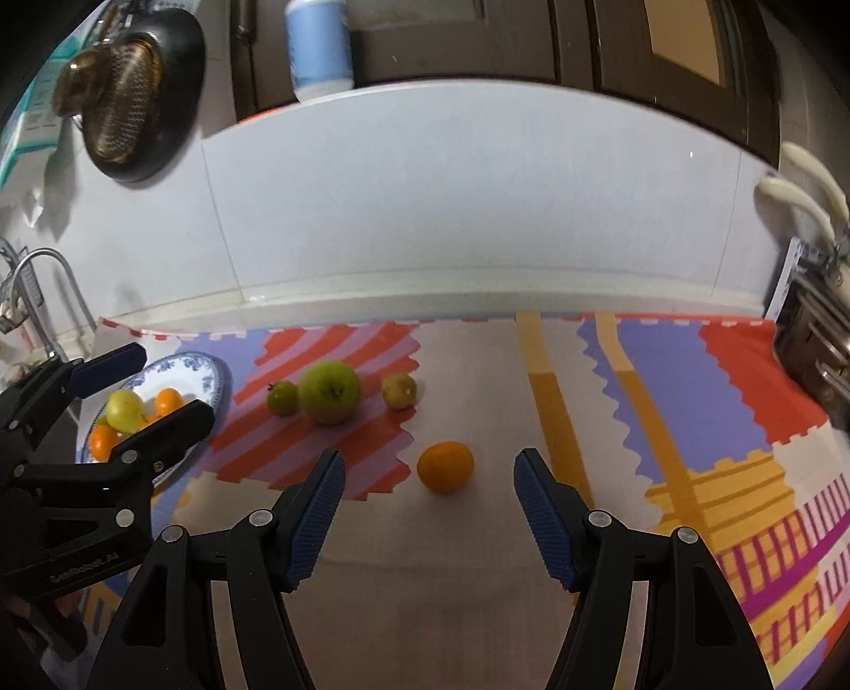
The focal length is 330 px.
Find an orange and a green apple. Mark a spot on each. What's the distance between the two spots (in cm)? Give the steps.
Orange: pixel (444, 468), depth ≈ 18.8 cm
Green apple: pixel (329, 386), depth ≈ 22.7 cm
Difference across the image ≈ 9.3 cm
Depth difference = 22.7 - 18.8 = 3.9 cm
Straight-line distance = √(difference across the image² + depth difference²) = √(9.3² + 3.9²) = 10.1 cm
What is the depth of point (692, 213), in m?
0.241
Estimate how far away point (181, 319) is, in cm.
34.4
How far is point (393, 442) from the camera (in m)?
0.233
